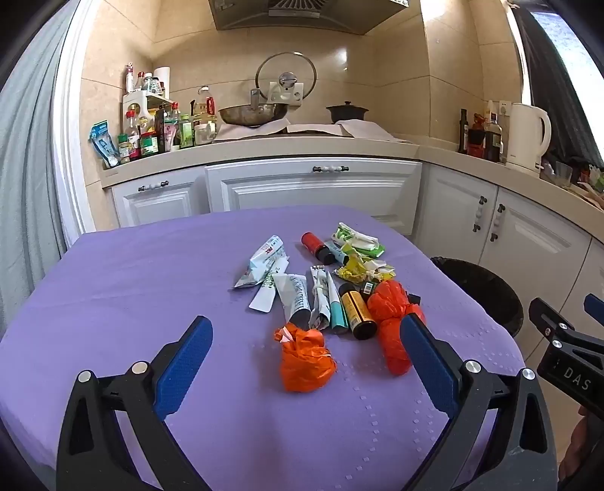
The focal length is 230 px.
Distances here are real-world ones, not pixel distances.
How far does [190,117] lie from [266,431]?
105.9cm

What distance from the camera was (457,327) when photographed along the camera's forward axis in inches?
8.02

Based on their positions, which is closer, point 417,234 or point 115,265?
point 115,265

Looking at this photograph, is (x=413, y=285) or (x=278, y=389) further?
(x=413, y=285)

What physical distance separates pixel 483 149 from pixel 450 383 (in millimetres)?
1160

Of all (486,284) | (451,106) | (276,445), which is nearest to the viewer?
(276,445)

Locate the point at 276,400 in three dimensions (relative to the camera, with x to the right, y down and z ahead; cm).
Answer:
(-2.2, 11.3, 15.3)

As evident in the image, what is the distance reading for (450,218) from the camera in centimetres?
70.9

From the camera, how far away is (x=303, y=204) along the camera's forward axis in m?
0.75

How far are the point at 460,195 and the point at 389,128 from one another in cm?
70.0

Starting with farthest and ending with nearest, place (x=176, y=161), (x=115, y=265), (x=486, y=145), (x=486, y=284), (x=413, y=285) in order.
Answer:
(x=486, y=145), (x=176, y=161), (x=486, y=284), (x=115, y=265), (x=413, y=285)

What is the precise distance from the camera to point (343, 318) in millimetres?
218

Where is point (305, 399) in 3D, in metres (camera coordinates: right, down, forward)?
(0.000, 0.112, 0.154)

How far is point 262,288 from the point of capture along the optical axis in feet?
0.87

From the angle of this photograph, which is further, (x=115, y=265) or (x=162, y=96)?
(x=162, y=96)

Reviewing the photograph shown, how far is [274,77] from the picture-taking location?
95.7 cm

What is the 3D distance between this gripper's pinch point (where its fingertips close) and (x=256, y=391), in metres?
0.09

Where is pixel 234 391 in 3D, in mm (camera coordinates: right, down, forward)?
(-57, 111, 157)

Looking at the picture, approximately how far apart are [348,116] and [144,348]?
1082 millimetres

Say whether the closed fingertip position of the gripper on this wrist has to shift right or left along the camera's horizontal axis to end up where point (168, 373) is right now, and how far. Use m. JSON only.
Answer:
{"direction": "left", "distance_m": 0.049}

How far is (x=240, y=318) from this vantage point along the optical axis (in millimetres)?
233

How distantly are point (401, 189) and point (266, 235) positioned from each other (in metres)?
0.62

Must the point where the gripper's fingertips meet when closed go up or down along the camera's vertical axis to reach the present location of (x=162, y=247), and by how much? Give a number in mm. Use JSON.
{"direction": "up", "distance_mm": 47}

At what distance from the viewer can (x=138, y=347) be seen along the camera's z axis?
18.2cm

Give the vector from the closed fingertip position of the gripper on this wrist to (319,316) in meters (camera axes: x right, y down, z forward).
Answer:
(0.014, 0.023, 0.079)

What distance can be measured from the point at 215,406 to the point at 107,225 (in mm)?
835

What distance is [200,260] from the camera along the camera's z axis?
1.123 feet
